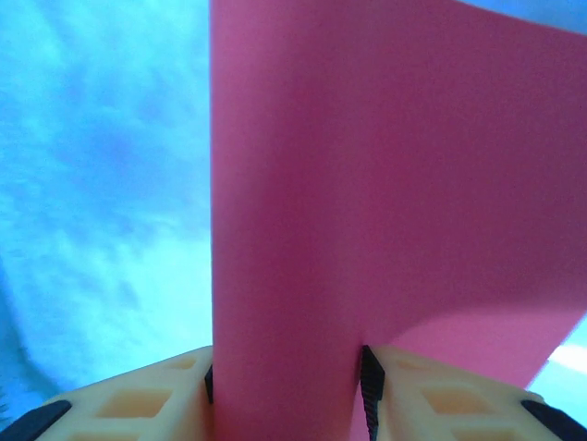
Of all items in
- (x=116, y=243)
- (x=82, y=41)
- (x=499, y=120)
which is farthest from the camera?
(x=116, y=243)

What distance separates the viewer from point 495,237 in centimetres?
9.3

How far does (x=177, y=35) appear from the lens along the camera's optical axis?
16.2 centimetres

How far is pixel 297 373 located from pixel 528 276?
0.067 m

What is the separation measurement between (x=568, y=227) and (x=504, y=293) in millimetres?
22

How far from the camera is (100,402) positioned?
0.211ft

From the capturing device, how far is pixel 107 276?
27.9 cm

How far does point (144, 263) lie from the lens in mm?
237

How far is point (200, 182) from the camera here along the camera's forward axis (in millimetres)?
180

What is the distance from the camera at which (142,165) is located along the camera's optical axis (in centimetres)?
20.8

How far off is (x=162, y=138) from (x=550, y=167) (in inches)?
6.63

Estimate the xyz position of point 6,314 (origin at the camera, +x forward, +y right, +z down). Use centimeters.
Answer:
(53.8, -43.0, 14.1)

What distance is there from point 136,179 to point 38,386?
0.531 metres

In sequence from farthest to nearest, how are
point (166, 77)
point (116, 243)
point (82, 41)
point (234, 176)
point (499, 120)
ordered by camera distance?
point (116, 243)
point (82, 41)
point (166, 77)
point (499, 120)
point (234, 176)

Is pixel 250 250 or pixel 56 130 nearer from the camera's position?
pixel 250 250

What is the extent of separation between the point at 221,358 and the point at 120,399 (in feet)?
0.069

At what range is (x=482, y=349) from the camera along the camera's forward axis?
0.338 feet

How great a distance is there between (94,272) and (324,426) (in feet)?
0.910

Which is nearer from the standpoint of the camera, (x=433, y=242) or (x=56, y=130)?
(x=433, y=242)

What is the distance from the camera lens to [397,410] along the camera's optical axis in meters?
0.065

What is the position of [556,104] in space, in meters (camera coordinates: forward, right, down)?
(0.081, 0.059, -0.026)

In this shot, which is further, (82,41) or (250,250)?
(82,41)

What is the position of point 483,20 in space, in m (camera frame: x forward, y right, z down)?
(0.081, 0.042, -0.045)
